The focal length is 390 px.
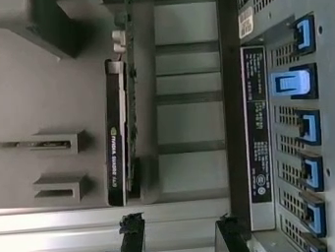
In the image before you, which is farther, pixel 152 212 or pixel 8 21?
pixel 152 212

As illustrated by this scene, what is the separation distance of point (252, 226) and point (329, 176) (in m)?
0.15

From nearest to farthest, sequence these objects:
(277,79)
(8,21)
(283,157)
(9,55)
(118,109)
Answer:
1. (8,21)
2. (277,79)
3. (118,109)
4. (283,157)
5. (9,55)

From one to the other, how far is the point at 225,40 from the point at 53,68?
0.14m

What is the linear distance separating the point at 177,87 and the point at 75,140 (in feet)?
0.30

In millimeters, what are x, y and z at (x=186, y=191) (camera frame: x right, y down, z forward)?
(15, 53, 317)

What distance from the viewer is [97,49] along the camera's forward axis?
0.30 meters

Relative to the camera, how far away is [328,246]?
168 millimetres

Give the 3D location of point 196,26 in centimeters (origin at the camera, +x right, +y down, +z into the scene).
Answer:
(2.3, -8.0, 30.9)

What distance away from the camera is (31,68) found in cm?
30.1

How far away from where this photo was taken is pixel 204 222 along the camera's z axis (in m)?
0.32

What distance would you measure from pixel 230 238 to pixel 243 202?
180 mm

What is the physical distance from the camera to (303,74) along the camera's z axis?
0.567 feet

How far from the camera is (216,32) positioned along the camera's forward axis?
1.015 feet

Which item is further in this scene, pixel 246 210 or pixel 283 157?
pixel 246 210

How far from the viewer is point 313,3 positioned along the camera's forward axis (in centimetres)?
16.3

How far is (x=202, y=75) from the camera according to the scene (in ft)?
1.02

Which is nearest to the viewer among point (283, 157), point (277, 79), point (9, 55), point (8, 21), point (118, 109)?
point (8, 21)

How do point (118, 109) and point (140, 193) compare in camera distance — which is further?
point (140, 193)

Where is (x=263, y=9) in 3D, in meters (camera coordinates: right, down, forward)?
(0.058, -0.070, 0.231)

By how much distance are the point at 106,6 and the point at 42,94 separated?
0.09 metres

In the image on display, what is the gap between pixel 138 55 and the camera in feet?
0.99

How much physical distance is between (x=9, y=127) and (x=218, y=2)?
0.621 feet
